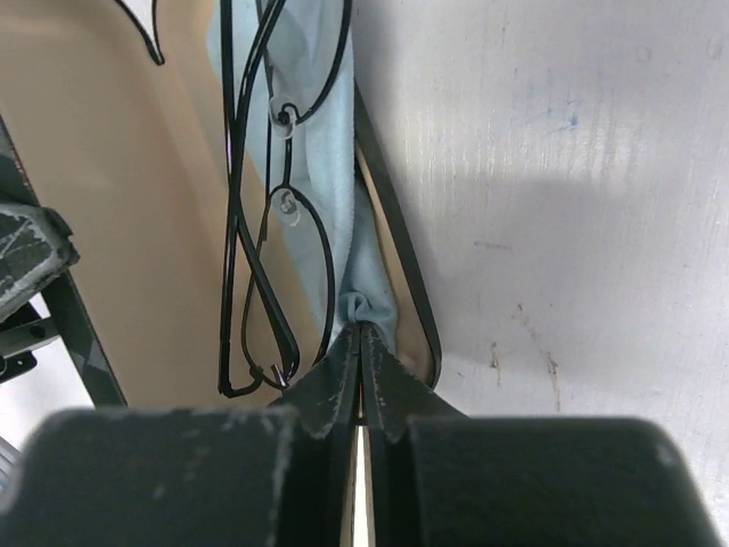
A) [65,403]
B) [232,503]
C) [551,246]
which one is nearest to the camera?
[232,503]

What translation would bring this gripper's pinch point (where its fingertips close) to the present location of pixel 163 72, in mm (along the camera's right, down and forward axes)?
(-69, -90, 4)

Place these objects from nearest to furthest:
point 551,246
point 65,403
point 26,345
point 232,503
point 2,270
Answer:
1. point 232,503
2. point 2,270
3. point 551,246
4. point 26,345
5. point 65,403

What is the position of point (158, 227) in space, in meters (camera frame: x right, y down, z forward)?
(-0.067, -0.017, 0.144)

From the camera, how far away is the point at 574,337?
0.119 metres

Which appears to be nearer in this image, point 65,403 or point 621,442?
point 621,442

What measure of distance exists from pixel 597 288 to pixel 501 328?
29 millimetres

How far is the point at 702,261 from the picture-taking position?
0.099m

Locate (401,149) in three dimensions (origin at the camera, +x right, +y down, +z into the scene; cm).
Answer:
(1.1, -3.9, 13.2)

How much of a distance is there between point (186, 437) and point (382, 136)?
0.118m

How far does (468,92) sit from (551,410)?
0.092 metres

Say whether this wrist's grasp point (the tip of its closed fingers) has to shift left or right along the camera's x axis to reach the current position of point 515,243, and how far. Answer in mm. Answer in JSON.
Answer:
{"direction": "right", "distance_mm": 42}

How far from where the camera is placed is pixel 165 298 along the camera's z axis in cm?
13.9

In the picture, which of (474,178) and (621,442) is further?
(474,178)

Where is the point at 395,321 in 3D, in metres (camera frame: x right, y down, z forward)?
(0.009, 0.013, 0.139)

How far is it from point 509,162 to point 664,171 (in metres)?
0.035

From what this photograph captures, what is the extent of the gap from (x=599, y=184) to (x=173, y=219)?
0.129 meters

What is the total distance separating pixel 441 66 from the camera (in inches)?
4.70

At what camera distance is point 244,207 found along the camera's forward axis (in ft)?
0.513

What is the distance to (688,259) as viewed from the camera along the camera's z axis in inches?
3.95

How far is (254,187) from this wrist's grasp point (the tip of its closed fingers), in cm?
6.1

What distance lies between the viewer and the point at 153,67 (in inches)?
5.99

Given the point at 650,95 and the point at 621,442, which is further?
the point at 650,95

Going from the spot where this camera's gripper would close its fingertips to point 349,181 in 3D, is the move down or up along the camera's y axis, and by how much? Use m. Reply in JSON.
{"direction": "up", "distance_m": 0.046}

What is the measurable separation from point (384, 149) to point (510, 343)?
0.069 metres

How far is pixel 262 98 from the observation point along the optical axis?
0.140m

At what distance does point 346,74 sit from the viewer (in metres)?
0.124
